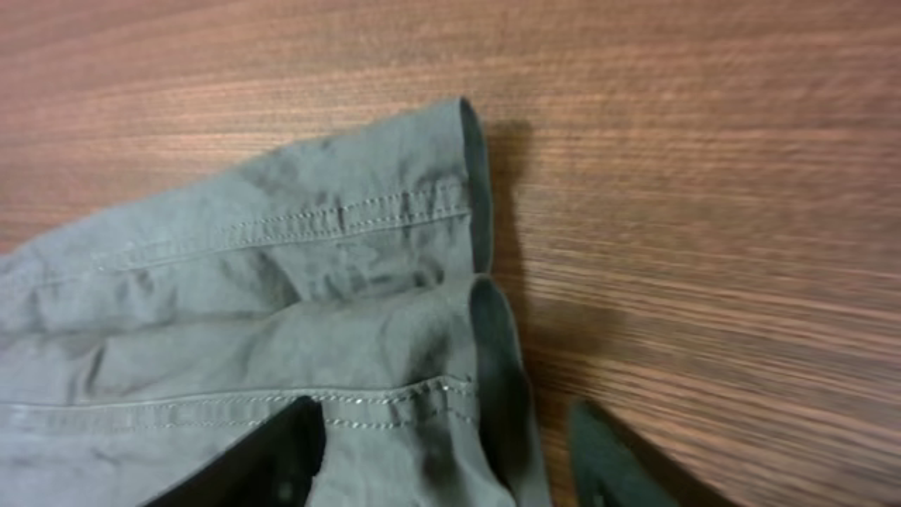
The grey cloth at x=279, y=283: left or right of the hand?
Answer:
left
How far is the grey cloth in front of your fingers, counting only the direction they point?
Answer:
~3.4 in
